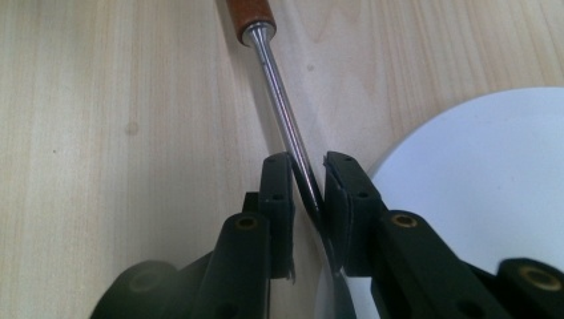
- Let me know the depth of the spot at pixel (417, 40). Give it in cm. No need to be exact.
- It's 14 centimeters away.
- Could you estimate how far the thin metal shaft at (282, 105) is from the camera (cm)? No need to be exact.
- That's 10 centimeters.
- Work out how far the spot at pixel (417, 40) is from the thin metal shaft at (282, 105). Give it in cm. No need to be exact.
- Around 9 centimeters.
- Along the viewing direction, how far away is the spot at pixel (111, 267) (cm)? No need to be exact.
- That's 11 centimeters.
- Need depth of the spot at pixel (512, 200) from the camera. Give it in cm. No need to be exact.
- Estimated at 12 centimeters.
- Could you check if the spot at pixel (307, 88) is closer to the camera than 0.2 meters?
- Yes.
